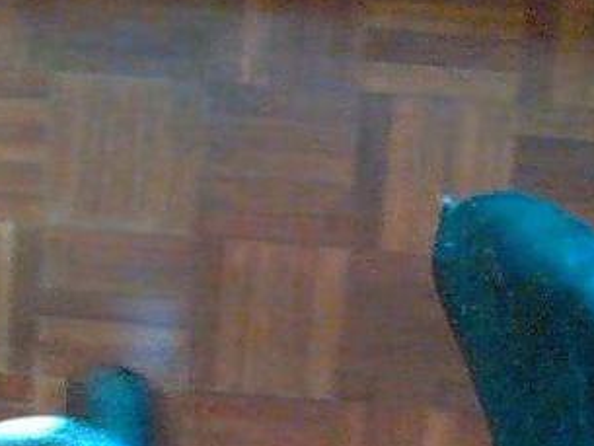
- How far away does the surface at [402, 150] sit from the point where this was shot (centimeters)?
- Somewhere near 66.3cm.
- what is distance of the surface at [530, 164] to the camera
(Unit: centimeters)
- Looks like 67.8cm.
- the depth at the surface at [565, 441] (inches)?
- It's about 2.9in away.
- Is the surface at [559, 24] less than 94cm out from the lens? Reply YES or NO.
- YES.
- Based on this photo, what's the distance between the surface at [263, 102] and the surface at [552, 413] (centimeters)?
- Roughly 59.2cm in a straight line.
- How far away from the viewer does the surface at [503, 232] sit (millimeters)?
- Maybe 86mm.
